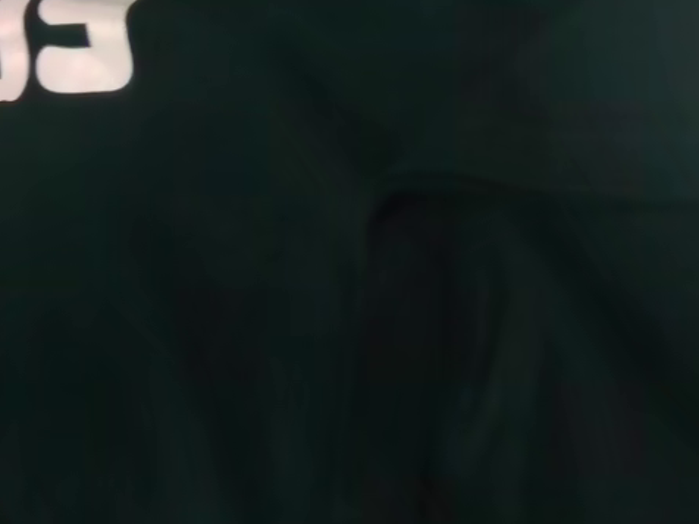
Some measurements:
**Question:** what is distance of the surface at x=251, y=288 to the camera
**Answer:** 237 mm

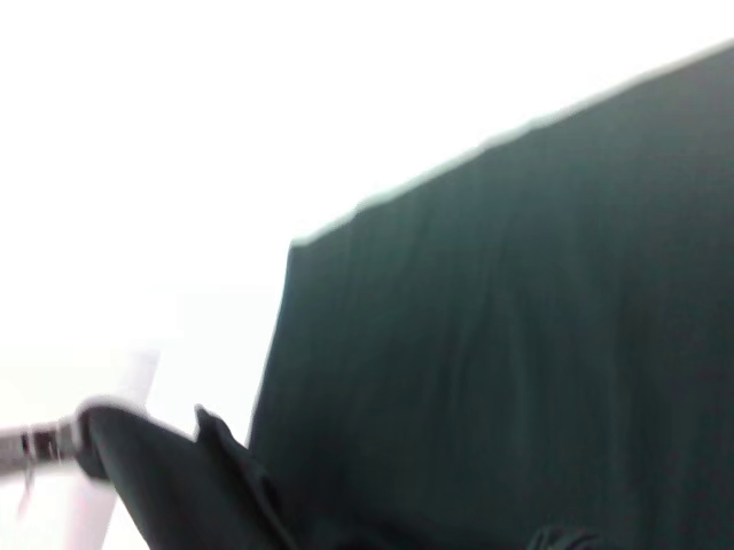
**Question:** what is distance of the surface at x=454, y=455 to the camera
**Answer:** 402 mm

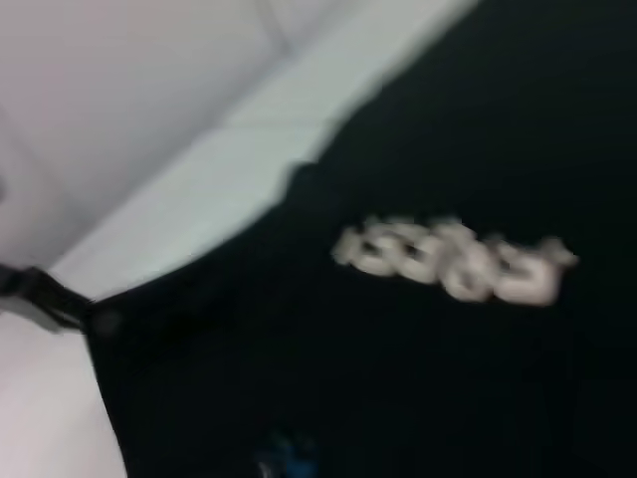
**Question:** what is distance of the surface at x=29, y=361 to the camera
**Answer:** 625 mm

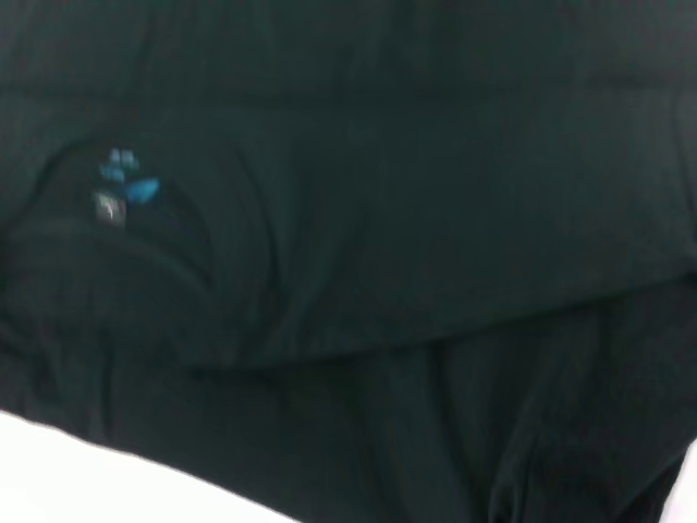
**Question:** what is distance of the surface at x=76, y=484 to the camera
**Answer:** 321 mm

